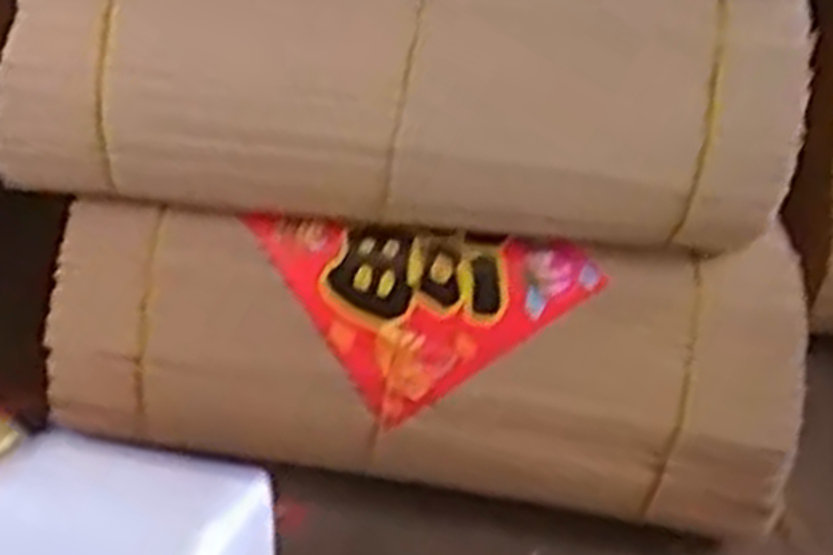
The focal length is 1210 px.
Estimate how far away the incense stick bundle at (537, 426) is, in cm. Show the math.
Edge pixels: (46, 350), (807, 384)
True size: about 33.2 cm
Size in the image = sqrt((807 - 46)^2 + (384 - 350)^2) = 762 px
Distance = focal length * true size / size in the image = 1210 * 33.2 / 762 = 52.7 cm
